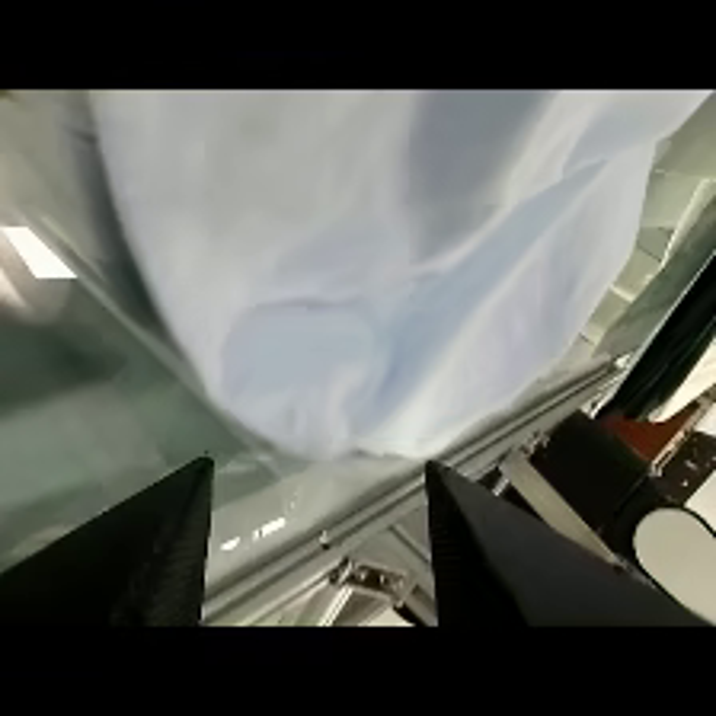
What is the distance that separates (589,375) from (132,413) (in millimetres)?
488

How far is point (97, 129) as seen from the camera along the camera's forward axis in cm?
12.3

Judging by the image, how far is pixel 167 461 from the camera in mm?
207

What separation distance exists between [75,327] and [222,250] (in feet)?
0.118

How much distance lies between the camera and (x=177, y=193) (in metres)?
0.145

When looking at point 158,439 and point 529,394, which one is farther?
point 529,394

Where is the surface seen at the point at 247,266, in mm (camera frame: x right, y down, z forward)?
(-20, -24, 176)

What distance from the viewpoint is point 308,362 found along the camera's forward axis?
8.96 inches

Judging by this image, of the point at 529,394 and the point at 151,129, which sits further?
the point at 529,394

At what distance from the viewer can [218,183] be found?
15.2cm

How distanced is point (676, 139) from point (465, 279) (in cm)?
16.5

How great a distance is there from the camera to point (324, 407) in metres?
0.254

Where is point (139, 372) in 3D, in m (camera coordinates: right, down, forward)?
(-0.044, 0.000, 0.172)

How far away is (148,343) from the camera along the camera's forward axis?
16.8 cm

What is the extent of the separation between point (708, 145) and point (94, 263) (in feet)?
1.262

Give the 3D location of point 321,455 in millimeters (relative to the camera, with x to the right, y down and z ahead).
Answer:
(-5, 31, 281)

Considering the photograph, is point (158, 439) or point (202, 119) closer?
point (202, 119)

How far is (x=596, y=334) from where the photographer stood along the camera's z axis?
526 mm

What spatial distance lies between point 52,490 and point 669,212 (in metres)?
0.402

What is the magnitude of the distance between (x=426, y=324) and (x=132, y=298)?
14.2 cm

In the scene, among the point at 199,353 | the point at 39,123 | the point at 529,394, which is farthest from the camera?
the point at 529,394

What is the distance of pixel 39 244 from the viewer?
130mm

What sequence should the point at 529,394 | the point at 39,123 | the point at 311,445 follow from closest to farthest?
the point at 39,123, the point at 311,445, the point at 529,394
